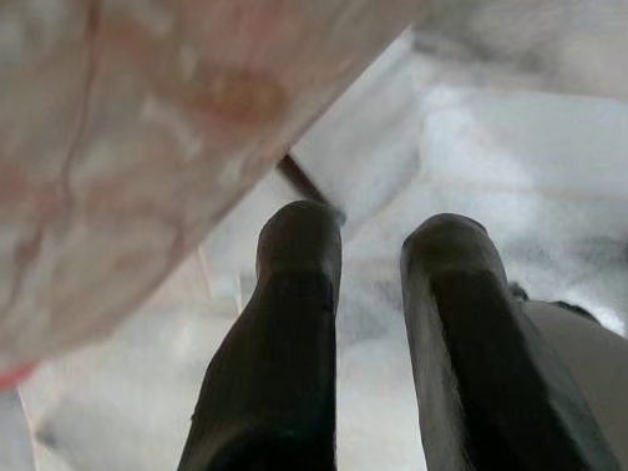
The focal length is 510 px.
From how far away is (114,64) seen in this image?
170 millimetres

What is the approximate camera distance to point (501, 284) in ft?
0.259

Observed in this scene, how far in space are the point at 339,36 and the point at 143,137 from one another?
12.8cm

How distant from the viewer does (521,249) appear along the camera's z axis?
24.11 inches

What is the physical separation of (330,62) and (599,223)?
1.487 ft

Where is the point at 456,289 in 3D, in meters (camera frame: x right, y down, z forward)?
(0.020, 0.008, 0.072)

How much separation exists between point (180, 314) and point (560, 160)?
534 mm

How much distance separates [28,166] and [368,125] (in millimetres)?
498

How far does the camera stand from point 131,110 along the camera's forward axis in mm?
196

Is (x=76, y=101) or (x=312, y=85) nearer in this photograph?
(x=76, y=101)

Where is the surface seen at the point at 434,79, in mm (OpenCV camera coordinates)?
(148, -194, 615)

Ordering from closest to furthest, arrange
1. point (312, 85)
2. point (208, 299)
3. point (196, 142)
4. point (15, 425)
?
point (196, 142), point (312, 85), point (208, 299), point (15, 425)

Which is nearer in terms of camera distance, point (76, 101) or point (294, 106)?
point (76, 101)

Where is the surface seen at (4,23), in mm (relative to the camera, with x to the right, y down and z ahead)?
(-81, -55, 132)

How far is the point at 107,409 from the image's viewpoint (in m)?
0.750

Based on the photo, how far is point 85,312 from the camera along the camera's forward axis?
0.328 metres

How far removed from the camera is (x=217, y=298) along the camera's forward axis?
69.3 centimetres

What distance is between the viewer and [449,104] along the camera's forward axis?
0.614 meters

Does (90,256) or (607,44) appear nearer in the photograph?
(90,256)

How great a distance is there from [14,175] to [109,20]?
0.065 metres

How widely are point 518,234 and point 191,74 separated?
20.06 inches

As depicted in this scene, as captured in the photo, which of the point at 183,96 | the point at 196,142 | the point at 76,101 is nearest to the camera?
the point at 76,101

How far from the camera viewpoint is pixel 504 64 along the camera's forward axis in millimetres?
598
